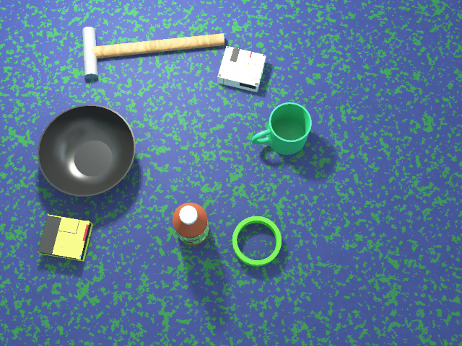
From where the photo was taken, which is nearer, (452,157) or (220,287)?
(220,287)

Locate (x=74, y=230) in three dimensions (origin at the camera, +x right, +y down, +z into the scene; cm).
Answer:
(-29.4, 10.8, 104.2)

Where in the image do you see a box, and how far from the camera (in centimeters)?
[65, 237], 103.8 centimeters

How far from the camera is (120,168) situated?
3.584 feet

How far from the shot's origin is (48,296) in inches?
40.78

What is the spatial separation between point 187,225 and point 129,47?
430mm

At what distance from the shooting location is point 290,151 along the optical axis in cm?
109.7

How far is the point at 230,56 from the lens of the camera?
45.20 inches

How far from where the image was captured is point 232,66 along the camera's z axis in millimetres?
1142

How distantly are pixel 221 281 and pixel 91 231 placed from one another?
0.270m

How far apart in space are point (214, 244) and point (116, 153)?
0.269m

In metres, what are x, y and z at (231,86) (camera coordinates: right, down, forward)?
(0.001, -0.182, 1.160)

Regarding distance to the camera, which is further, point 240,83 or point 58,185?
point 240,83

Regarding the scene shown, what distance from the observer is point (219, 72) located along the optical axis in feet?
3.733

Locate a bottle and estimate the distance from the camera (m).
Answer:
[190,223], 0.945 m

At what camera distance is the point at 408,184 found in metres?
1.103

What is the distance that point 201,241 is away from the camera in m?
1.051

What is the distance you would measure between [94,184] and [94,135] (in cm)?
10.7
